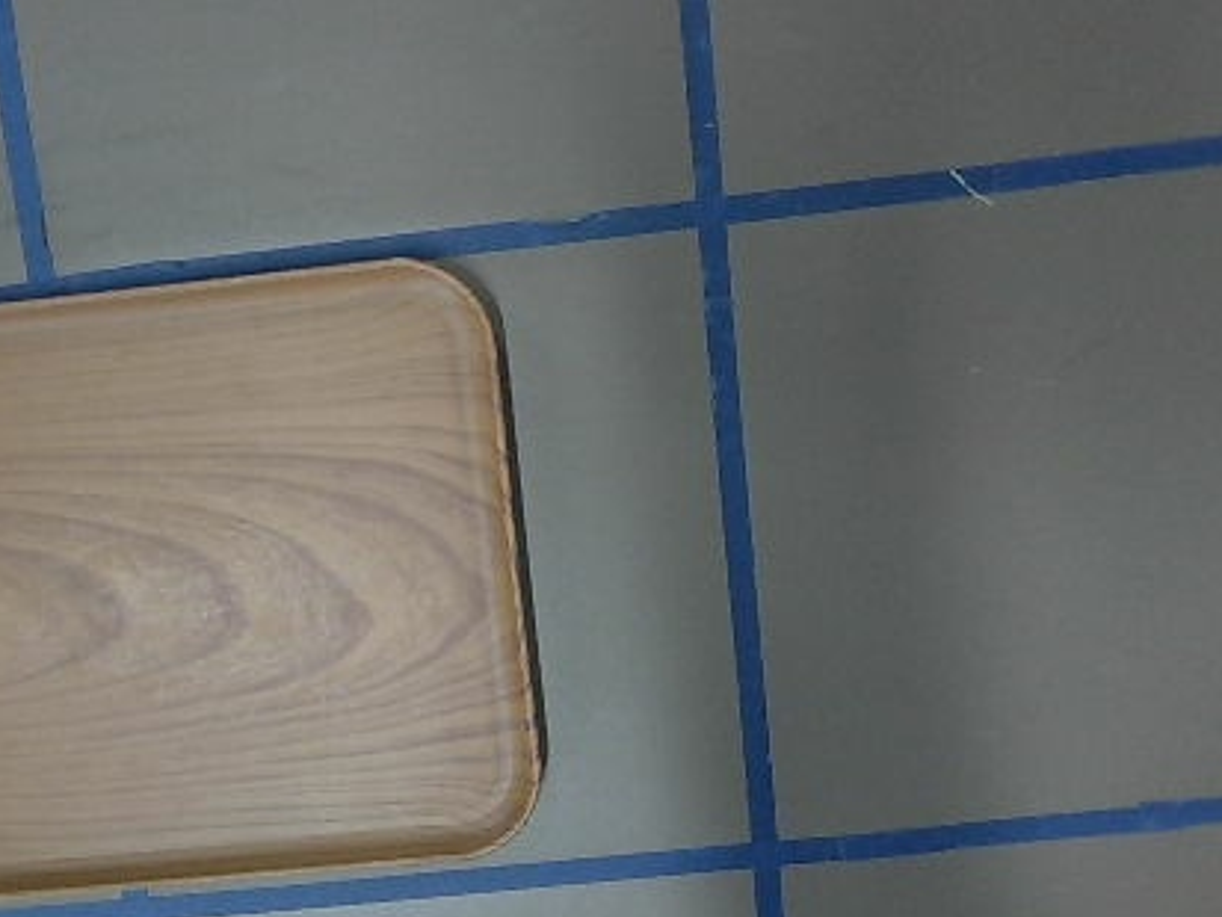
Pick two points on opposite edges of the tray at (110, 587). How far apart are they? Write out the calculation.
Real size ~ 22.3 cm
Edge pixels: (70, 300), (134, 880)
Size in pixels = sqrt((134 - 70)**2 + (880 - 300)**2) = 584 px
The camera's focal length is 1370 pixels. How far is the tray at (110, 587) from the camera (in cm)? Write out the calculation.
Distance = focal length * real size / size in pixels = 1370 * 22.3 / 584 = 52.3 cm
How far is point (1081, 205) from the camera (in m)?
0.48
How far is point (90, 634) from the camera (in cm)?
51.9
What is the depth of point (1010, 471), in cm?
49.7
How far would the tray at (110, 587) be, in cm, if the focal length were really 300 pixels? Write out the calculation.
Distance = focal length * real size / size in pixels = 300 * 22.3 / 584 = 11.5 cm
